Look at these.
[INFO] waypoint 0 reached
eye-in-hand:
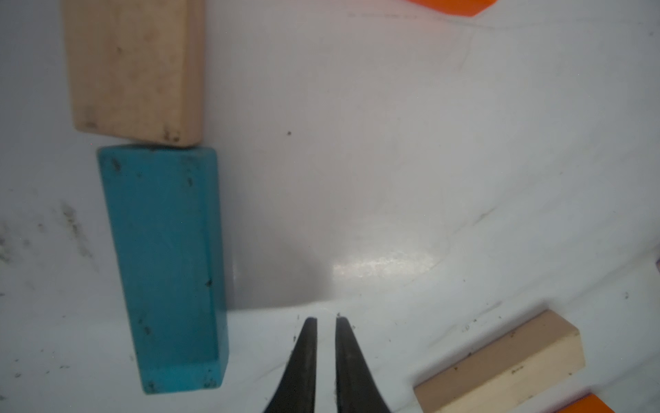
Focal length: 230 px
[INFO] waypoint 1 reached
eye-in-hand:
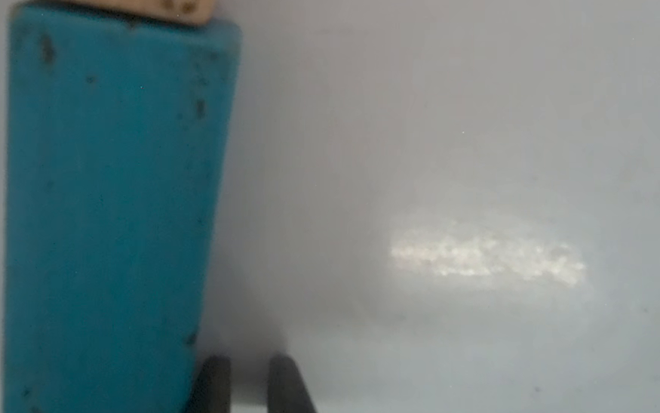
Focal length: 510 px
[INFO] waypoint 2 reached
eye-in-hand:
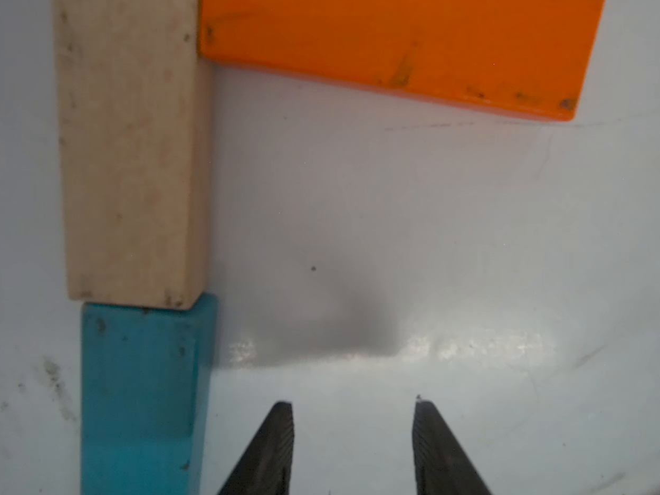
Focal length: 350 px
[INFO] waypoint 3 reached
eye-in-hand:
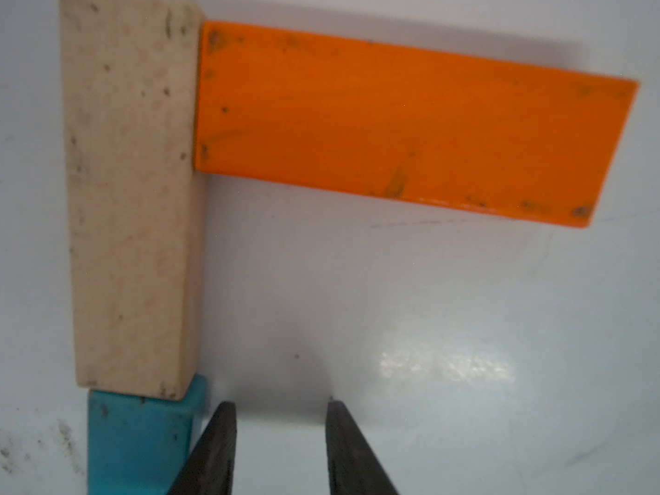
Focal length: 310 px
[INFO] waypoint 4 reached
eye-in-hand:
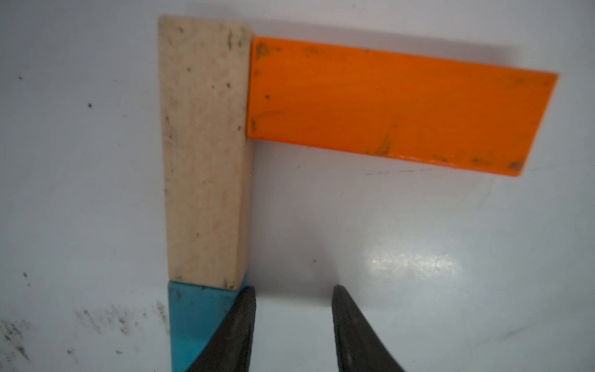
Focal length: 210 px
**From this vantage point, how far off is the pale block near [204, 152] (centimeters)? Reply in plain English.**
7.1cm, roughly.

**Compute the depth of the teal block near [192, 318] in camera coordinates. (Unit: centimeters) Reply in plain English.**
Around 8.8cm.

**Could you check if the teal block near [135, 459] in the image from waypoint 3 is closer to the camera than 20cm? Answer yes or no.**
Yes.

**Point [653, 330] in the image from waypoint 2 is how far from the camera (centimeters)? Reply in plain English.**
Roughly 11.0cm from the viewpoint.

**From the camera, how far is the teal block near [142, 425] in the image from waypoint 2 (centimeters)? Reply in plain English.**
Depth: 10.3cm.

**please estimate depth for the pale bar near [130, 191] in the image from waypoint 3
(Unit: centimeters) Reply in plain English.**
Estimated at 6.5cm.

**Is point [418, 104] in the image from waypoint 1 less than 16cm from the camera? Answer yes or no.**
Yes.

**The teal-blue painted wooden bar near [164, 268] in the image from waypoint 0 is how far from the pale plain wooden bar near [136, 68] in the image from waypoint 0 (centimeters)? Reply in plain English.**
Around 5.8cm, point to point.

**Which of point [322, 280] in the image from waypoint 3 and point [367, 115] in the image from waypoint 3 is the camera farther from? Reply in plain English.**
Point [322, 280] in the image from waypoint 3.

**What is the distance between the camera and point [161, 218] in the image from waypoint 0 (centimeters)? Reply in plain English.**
Roughly 7.4cm.

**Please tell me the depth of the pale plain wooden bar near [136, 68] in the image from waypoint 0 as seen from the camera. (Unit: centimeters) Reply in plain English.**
About 6.3cm.

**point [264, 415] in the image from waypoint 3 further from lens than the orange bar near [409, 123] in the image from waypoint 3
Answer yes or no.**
Yes.

